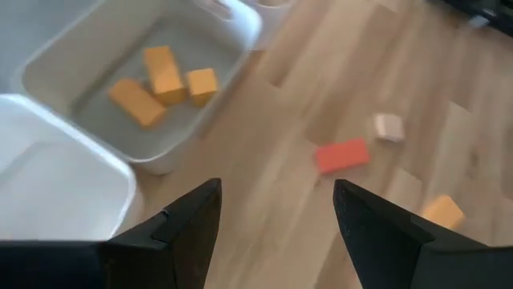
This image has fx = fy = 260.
true width of the orange-yellow block near (168, 87)	32 mm
the orange-yellow block near (168, 87) span	66 mm
estimated 3D distance, the orange-yellow block near (168, 87) to the red block near (341, 156)	207 mm
the orange-yellow block near (168, 87) depth	278 mm
the red block near (341, 156) aperture needed	30 mm
the small pale cube near (387, 121) aperture needed	34 mm
